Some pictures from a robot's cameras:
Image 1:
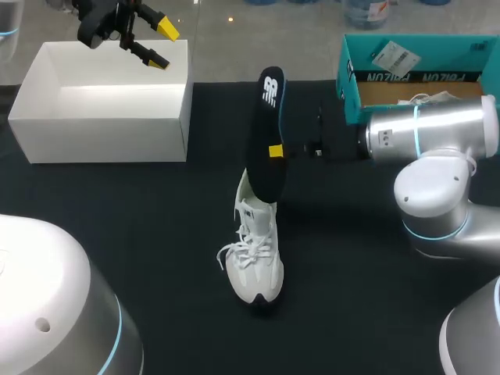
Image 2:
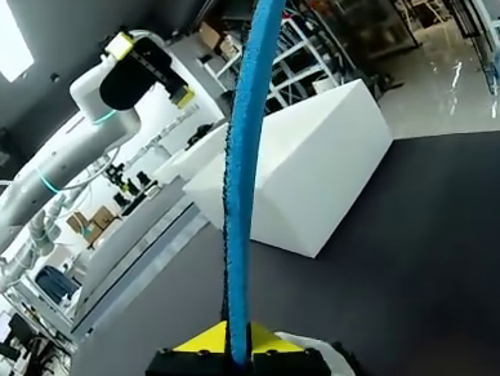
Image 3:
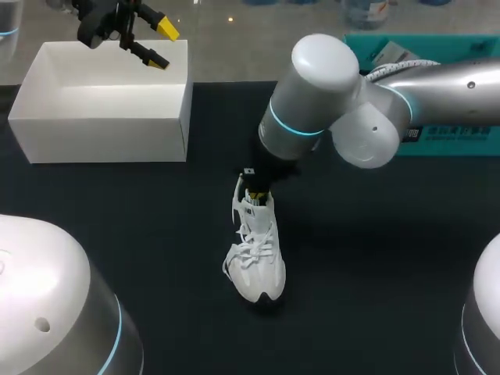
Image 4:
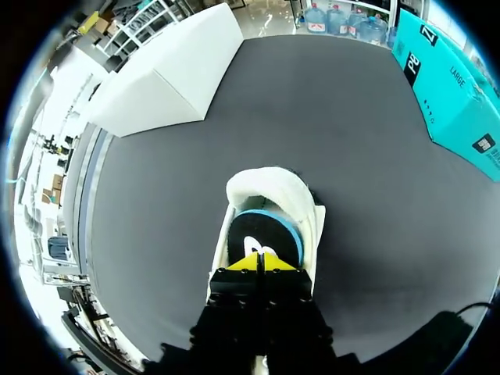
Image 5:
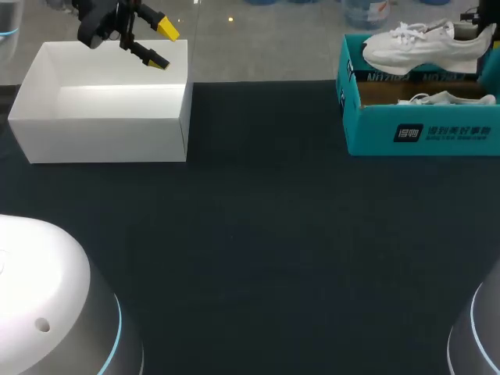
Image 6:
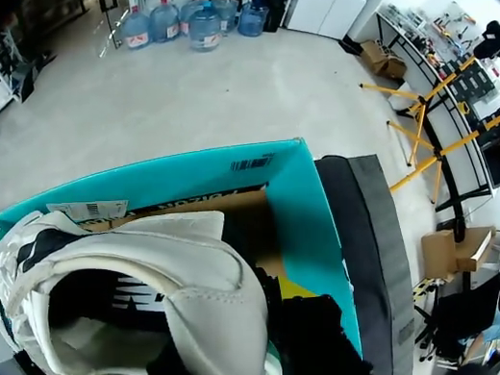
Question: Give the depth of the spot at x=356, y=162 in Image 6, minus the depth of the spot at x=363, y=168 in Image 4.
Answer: 20.6cm.

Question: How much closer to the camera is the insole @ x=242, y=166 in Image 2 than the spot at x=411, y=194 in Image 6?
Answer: 130.5cm.

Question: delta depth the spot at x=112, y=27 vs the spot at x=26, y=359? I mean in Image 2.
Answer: ~245.2cm.

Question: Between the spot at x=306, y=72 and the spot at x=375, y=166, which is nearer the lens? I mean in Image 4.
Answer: The spot at x=375, y=166.

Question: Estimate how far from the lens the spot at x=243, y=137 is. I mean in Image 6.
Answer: ~125.5cm.

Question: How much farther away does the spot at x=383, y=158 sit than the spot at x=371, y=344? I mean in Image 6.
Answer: ~117.4cm.

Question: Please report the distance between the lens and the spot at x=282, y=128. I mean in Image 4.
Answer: ~21.7cm.

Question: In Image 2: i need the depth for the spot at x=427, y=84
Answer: ~248.0cm.

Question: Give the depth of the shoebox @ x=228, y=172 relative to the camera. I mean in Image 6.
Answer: ~21.2cm.

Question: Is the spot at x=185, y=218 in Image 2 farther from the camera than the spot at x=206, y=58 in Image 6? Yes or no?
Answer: No.

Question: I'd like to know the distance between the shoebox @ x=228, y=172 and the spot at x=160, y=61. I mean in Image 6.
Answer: ~179.6cm.

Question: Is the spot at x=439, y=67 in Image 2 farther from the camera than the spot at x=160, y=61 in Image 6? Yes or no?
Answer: Yes.

